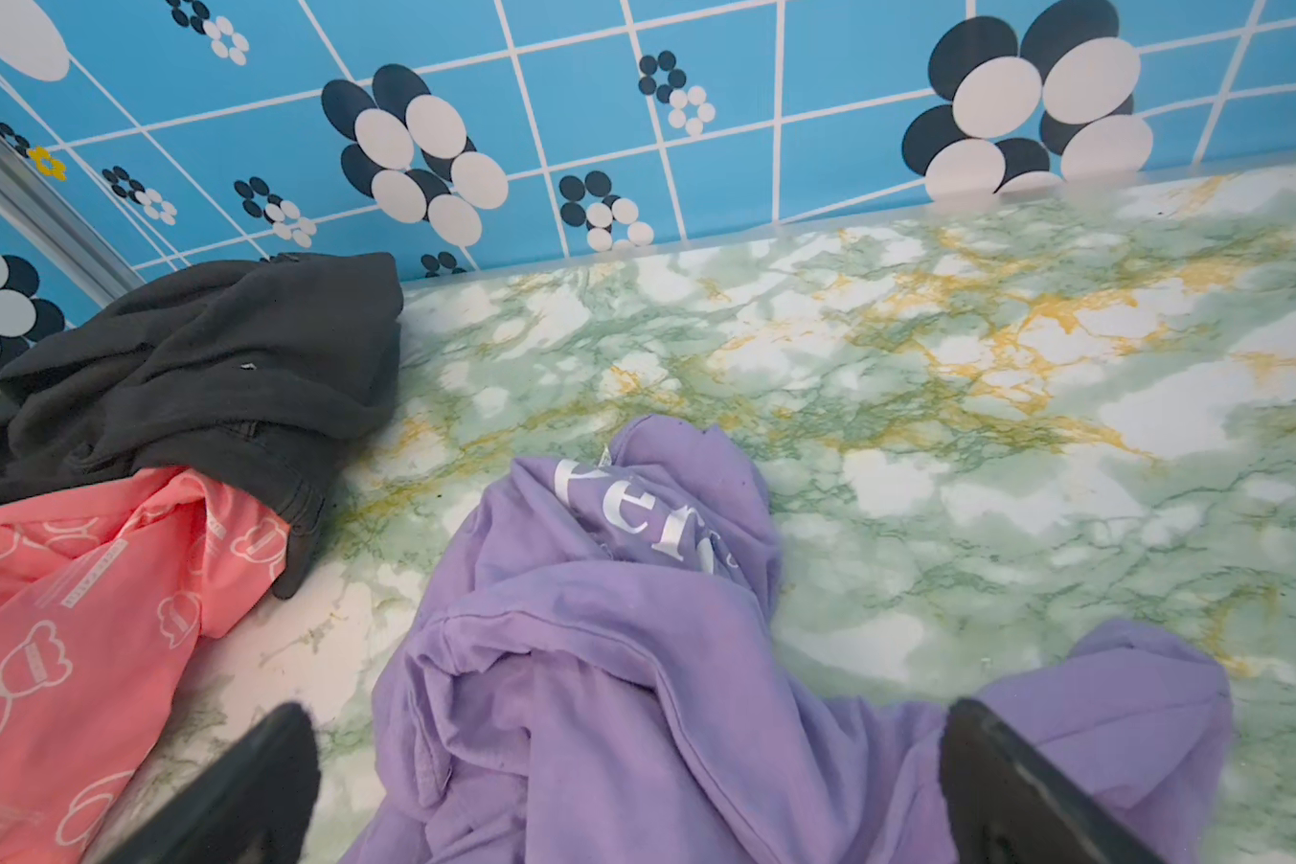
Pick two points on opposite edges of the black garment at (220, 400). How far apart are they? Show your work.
Actual span ≈ 25.8 cm
Endpoints: (19, 356), (368, 433)
Span in pixels = sqrt((368 - 19)^2 + (433 - 356)^2) = 357 px
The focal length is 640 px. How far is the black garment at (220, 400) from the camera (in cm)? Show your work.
Depth = focal length * actual span / span in pixels = 640 * 25.8 / 357 = 46.3 cm
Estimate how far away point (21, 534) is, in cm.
36.1
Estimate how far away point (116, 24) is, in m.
0.56
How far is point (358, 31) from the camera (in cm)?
52.5
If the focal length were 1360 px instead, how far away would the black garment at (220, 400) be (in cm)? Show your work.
Depth = focal length * actual span / span in pixels = 1360 * 25.8 / 357 = 98.3 cm
